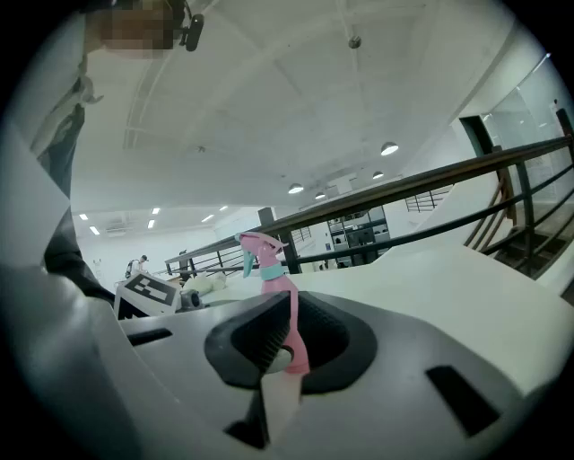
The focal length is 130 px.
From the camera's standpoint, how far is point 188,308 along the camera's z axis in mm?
134

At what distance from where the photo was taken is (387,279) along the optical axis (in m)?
0.32

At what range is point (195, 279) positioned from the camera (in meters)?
0.60
